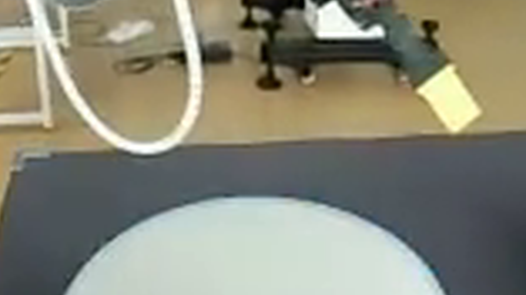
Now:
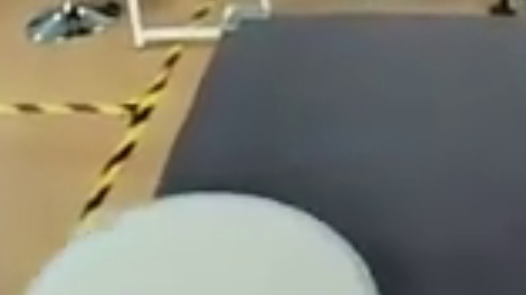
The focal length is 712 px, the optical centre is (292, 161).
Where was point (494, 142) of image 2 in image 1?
hidden
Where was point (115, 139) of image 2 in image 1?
out of view
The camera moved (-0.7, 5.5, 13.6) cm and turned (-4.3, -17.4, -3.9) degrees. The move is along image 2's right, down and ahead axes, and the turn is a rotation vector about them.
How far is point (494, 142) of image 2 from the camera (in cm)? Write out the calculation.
Same point in image 1: hidden, so can't triangulate
Depth ≈ 44.4 cm
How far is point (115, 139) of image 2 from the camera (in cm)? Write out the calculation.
Same point in image 1: out of view, so can't triangulate
Depth ≈ 185.3 cm
